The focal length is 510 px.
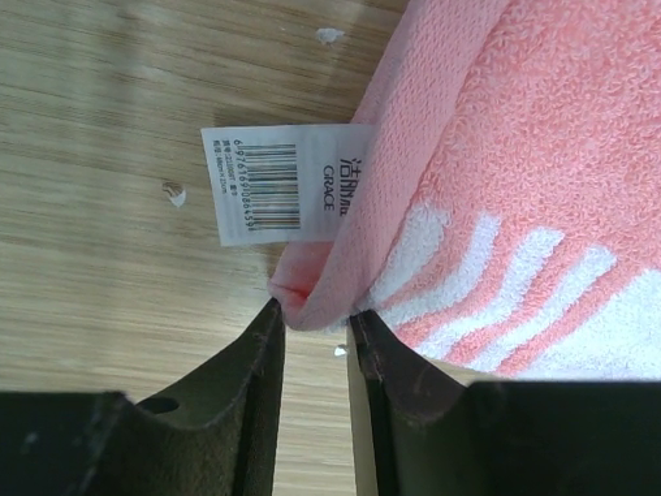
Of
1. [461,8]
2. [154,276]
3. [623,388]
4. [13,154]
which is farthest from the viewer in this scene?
[154,276]

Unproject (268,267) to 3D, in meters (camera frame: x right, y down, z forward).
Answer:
(-0.017, 0.005, 0.140)

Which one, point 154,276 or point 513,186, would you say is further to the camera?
point 154,276

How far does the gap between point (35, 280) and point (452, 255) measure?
4.45 inches

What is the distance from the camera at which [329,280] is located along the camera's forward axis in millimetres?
132

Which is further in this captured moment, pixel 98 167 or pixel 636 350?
pixel 636 350

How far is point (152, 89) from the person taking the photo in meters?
0.10

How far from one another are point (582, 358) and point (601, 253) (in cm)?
4.8

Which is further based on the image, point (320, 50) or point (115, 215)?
point (115, 215)

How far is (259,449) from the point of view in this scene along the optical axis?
0.08 metres

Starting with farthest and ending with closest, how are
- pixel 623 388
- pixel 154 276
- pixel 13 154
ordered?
pixel 154 276
pixel 13 154
pixel 623 388

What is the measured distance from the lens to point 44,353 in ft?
0.54

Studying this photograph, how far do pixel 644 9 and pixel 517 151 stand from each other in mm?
34

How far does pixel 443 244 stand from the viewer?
0.13 metres

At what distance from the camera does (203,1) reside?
0.303 feet

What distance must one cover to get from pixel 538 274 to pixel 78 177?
0.382 ft

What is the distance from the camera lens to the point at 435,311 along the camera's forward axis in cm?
14.4

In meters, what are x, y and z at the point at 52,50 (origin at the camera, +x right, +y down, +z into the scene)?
(-0.053, -0.038, 0.097)

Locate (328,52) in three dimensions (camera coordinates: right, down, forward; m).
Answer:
(0.000, -0.038, 0.100)

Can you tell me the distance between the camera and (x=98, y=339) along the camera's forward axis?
15.9 centimetres

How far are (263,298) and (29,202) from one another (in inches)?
2.54

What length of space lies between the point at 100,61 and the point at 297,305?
7.6cm

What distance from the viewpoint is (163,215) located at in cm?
12.6
